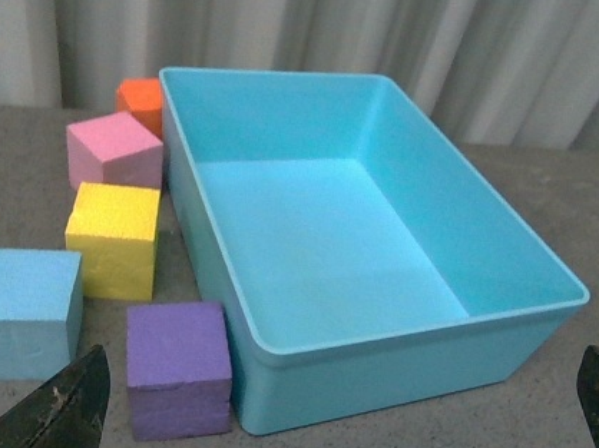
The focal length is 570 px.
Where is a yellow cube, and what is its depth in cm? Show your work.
Location: (111, 226)
Opposite edges: (106, 297), (115, 187)
Apparent size = √((115 - 106)² + (297 - 187)²) = 110 px
Actual size ≈ 8.0 cm
Distance from the camera = focal length × actual size / apparent size = 570 × 8.0 / 110 = 41.5 cm
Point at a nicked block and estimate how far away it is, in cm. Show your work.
Location: (22, 315)
Opposite edges: (22, 378), (25, 249)
Apparent size = √((25 - 22)² + (378 - 249)²) = 129 px
Actual size ≈ 8.1 cm
Distance from the camera = focal length × actual size / apparent size = 570 × 8.1 / 129 = 35.8 cm
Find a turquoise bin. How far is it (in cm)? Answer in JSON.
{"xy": [373, 272], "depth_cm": 50.0}
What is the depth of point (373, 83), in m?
0.59
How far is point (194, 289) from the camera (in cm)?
44.4
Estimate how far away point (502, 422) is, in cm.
40.4
